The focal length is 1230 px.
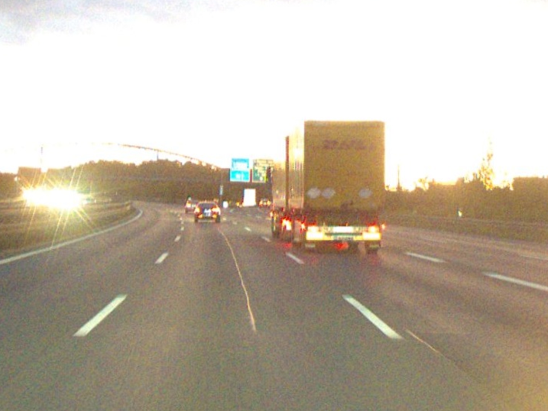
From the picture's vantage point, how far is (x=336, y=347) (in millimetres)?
13192

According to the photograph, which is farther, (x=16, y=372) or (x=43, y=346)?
(x=43, y=346)

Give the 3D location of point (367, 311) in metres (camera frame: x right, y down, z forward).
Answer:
(1.32, 1.42, 17.45)

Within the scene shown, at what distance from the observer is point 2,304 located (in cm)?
1869

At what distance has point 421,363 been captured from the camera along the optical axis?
1193 cm

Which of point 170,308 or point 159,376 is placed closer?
point 159,376

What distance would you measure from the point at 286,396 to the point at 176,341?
417 cm

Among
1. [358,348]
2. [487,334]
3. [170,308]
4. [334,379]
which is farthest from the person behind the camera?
[170,308]

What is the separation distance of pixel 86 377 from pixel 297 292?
10314 mm

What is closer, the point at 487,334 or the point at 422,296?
the point at 487,334

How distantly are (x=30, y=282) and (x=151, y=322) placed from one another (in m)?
8.62

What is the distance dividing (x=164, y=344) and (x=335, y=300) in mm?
5979

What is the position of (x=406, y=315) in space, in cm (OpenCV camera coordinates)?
(183, 144, 1702)

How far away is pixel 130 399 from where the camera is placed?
381 inches

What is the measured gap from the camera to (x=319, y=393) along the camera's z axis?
10.1 metres

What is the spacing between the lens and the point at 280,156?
5080cm

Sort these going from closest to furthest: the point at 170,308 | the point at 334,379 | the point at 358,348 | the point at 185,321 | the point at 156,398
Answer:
the point at 156,398 → the point at 334,379 → the point at 358,348 → the point at 185,321 → the point at 170,308

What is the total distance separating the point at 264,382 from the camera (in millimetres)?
10717

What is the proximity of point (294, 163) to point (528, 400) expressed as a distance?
33206 mm

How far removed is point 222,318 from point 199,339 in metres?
2.59

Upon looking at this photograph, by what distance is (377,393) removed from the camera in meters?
9.99

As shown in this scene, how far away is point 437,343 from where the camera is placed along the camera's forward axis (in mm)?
13647

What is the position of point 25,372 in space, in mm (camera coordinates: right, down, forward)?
(-2249, 1442, 11139)
